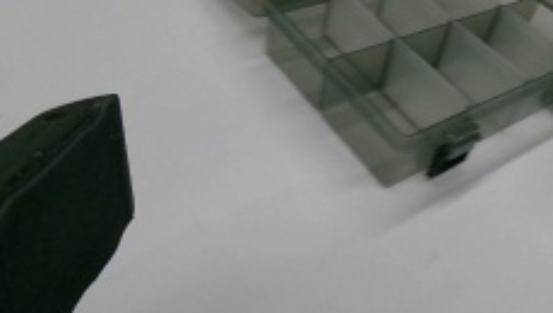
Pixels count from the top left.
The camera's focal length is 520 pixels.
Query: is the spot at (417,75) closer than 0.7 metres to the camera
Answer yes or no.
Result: yes
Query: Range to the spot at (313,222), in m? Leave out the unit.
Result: 0.254
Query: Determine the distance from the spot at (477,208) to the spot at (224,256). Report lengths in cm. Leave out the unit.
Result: 13.1
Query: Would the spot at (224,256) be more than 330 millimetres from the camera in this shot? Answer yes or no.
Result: no
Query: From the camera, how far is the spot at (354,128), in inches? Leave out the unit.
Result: 10.9
